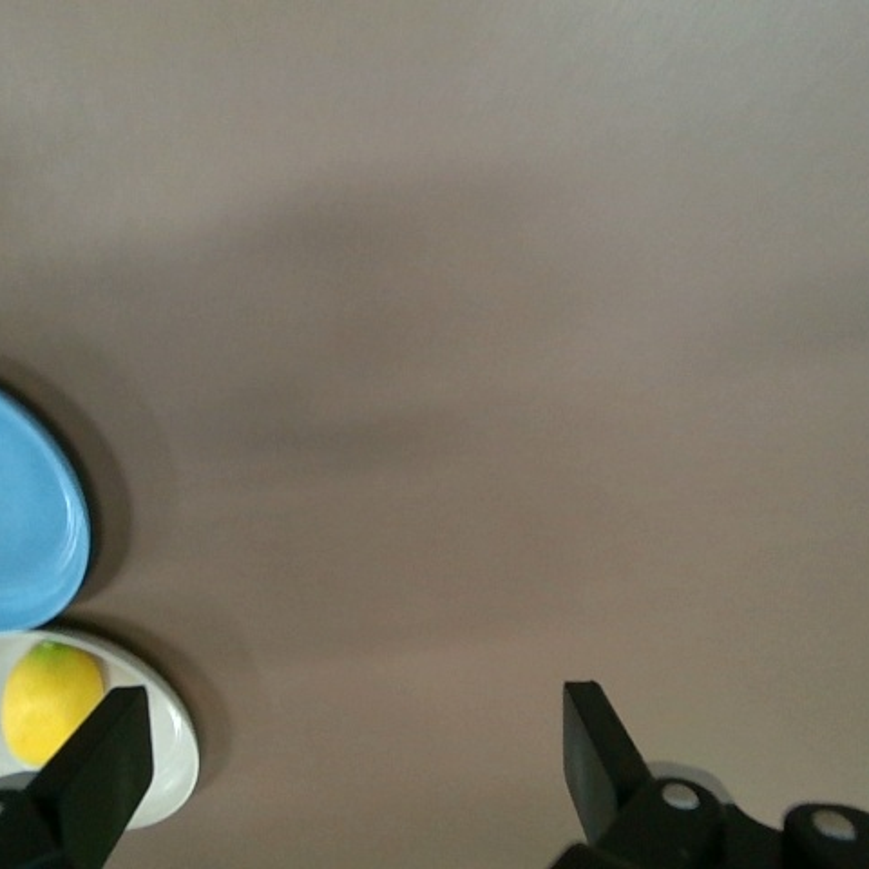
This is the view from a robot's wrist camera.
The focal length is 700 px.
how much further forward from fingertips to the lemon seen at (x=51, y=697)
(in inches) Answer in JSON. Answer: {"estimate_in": 11.0}
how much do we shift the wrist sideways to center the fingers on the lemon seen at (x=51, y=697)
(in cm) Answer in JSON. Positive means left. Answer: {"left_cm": 21.9}
